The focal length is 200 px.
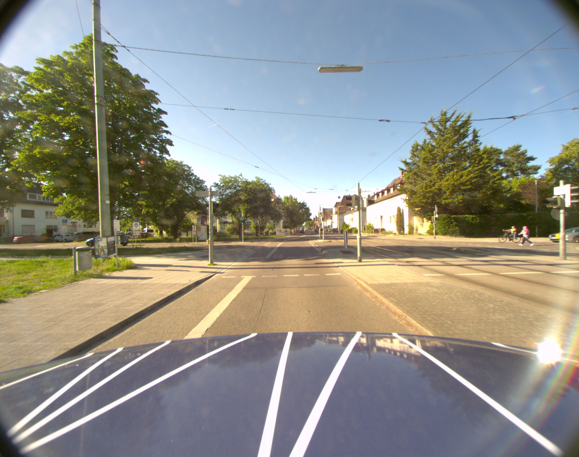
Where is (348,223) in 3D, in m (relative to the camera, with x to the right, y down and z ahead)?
(22.33, -2.96, 78.56)

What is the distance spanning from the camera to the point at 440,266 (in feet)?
26.7

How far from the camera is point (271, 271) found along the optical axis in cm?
819

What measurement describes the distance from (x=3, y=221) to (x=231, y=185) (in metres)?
40.7

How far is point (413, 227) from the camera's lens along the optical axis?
32.6 metres

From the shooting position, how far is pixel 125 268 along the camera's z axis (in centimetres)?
774

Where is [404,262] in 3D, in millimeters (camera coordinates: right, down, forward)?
(5204, 1434, 9293)

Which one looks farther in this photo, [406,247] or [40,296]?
[406,247]

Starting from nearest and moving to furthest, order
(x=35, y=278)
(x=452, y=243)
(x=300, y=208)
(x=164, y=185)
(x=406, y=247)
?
(x=35, y=278) < (x=164, y=185) < (x=406, y=247) < (x=452, y=243) < (x=300, y=208)

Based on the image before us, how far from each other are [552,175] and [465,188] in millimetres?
13189

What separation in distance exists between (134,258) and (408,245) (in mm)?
19662

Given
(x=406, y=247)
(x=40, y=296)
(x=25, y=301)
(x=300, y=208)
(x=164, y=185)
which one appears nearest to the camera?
(x=25, y=301)

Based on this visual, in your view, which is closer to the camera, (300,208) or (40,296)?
(40,296)

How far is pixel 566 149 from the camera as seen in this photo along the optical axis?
28112 mm

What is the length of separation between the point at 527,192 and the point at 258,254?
46323 mm

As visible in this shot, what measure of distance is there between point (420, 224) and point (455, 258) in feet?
82.8

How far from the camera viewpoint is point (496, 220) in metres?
24.9

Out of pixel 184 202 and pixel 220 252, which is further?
pixel 184 202

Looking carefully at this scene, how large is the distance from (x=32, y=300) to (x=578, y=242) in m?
34.8

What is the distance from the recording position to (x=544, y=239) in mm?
22382

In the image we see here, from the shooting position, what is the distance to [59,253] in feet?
47.4

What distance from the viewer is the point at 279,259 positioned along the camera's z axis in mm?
11375

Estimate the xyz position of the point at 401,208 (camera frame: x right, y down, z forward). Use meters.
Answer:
(19.07, -3.85, 34.92)
